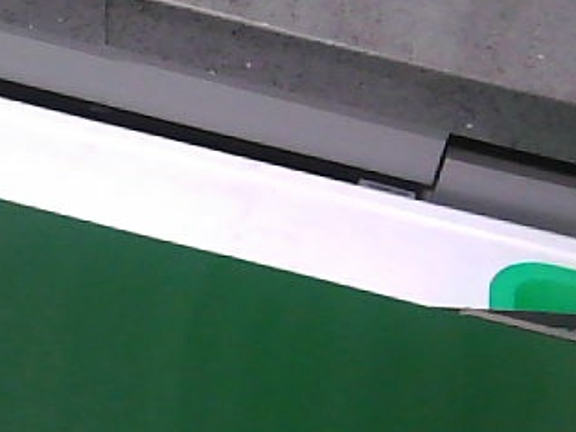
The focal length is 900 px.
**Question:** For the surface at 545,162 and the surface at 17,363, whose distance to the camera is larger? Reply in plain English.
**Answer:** The surface at 545,162 lies farther out.

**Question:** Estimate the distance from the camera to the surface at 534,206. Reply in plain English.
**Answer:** Around 59 centimetres.

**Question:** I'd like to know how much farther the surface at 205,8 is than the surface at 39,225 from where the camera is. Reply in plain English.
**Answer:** The surface at 205,8 is 14 centimetres farther back.

